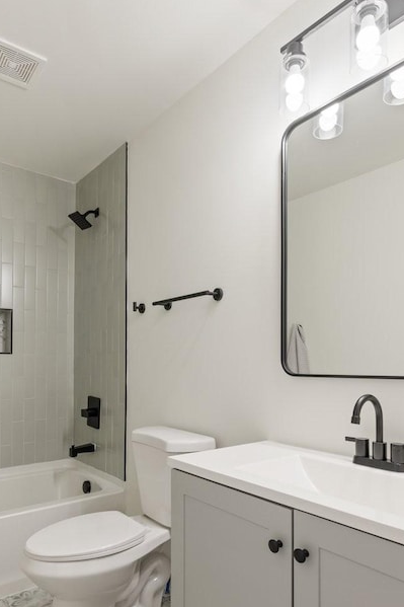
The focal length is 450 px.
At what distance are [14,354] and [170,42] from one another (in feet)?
6.34

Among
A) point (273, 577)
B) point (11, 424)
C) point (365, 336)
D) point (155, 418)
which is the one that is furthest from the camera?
point (11, 424)

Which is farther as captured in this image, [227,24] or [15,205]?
[15,205]

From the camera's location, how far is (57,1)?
1684mm

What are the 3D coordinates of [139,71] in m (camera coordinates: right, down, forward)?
(-0.28, -0.99, 2.06)

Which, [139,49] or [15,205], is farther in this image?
[15,205]

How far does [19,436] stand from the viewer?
2.74 m

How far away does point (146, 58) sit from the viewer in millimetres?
1983

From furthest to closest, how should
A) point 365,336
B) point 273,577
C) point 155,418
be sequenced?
point 155,418
point 365,336
point 273,577

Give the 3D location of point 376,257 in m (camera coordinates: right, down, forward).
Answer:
(0.50, -0.12, 1.35)

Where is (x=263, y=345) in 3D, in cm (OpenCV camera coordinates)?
(22, 16, 167)

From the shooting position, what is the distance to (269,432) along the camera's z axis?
1602 mm

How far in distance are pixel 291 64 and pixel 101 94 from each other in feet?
3.32

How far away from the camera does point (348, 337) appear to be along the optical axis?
54.6 inches

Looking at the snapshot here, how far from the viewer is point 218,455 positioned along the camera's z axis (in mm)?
1326

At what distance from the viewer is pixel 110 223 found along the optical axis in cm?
274

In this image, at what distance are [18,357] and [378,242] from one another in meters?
2.27

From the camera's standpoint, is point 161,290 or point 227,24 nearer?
point 227,24

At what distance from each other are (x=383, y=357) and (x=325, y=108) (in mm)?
808

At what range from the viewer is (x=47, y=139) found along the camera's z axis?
262cm

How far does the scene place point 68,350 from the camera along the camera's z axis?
305cm

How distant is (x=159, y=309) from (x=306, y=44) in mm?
1217

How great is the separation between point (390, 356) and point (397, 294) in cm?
17
